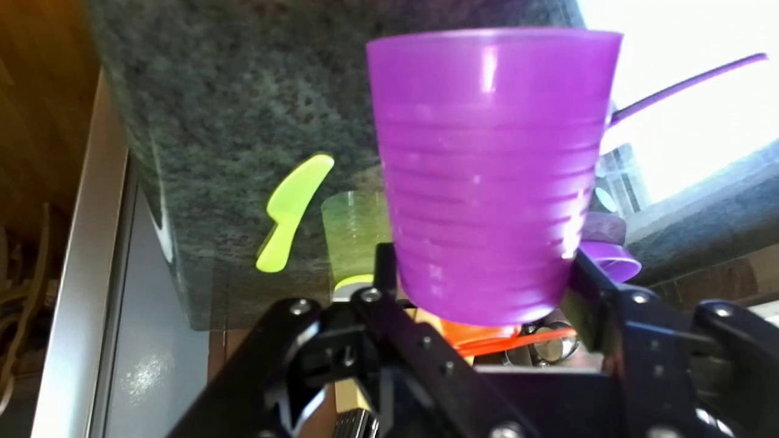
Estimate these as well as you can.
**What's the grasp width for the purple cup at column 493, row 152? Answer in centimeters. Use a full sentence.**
A grasp on the purple cup at column 493, row 152 requires a jaw opening of about 5.9cm.

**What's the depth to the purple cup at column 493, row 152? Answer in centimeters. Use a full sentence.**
Relative to the camera, the purple cup at column 493, row 152 sits at a depth of 11.0cm.

